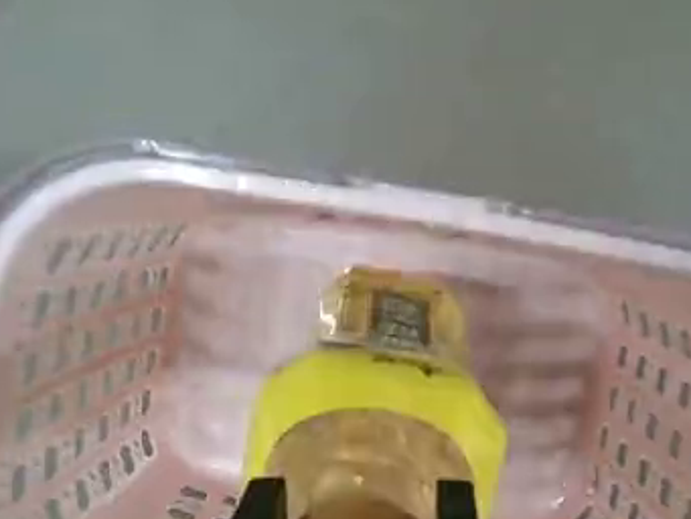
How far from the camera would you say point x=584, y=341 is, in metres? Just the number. 0.416
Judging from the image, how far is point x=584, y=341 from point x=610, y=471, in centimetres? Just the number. 6.9
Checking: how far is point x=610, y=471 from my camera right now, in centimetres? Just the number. 38.7
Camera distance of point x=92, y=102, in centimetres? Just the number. 43.0
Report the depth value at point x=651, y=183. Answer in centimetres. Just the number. 41.6
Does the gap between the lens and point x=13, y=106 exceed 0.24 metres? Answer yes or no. yes
